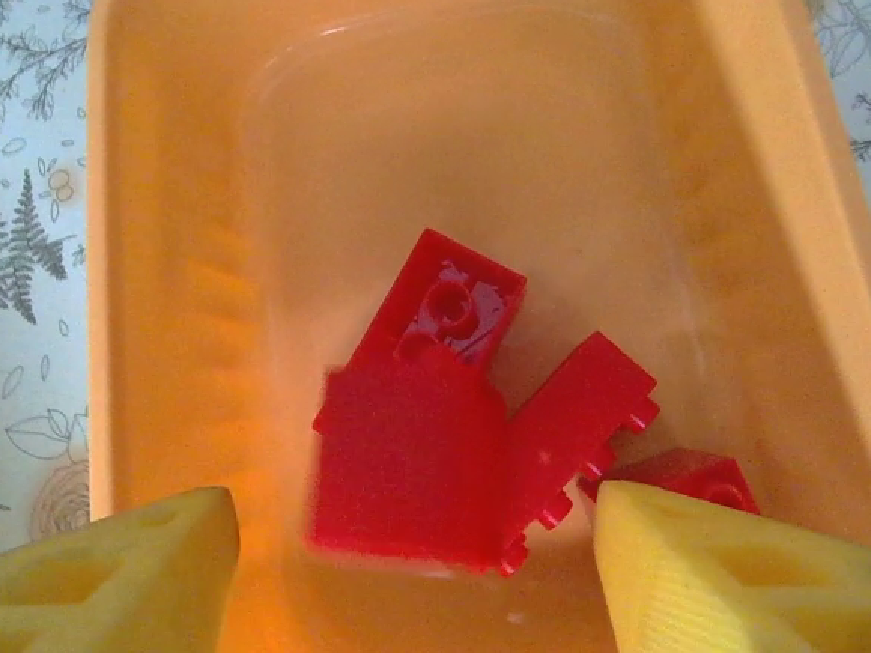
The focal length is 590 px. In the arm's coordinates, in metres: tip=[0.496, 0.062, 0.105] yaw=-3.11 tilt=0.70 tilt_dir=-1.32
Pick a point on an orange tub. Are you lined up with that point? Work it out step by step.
Orange tub: at (600, 104)
Going straight down, the gripper lands at: (466, 479)
Offset right in the picture ≈ 0.048 m
Offset up in the picture ≈ 0.115 m
Picture right, in the arm's axes = (cos(yaw), sin(yaw)) = (cos(-3.11), sin(-3.11)) = (-1.000, -0.032)
Picture up, in the arm's axes = (-sin(yaw), cos(yaw)) = (0.032, -1.000)
Move = offset right × picture right + offset up × picture up = 0.048 × (-1.000, -0.032) + 0.115 × (0.032, -1.000) = (-0.044, -0.117) m
New position = tip + move = (0.496, 0.062) + (-0.044, -0.117) = (0.452, -0.055) m
Length of the move = √((-0.044)² + (-0.117)²) = 0.125 m
Lined up (within 0.02 m)? 0.125 ≥ 0.02, so no
